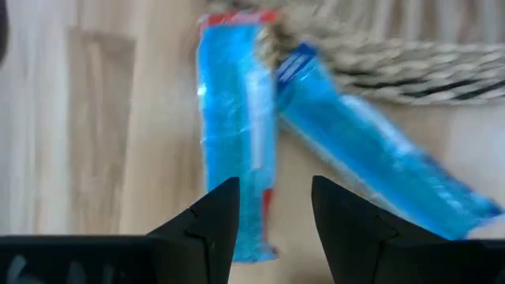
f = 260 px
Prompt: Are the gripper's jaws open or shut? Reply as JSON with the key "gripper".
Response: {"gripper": "open"}

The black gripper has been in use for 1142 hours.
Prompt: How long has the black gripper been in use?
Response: 1142 hours

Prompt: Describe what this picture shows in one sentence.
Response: Two blue-wrapped bars lie on a wooden surface beside a woven, basket-like object, with the dark fingers of a gripper in the foreground.

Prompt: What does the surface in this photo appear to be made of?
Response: Light-coloured wood

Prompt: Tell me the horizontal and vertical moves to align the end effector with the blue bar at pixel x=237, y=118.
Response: Left by 0.018 meters and up by 0.025 meters

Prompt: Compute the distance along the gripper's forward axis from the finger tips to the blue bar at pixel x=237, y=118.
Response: 0.022 meters

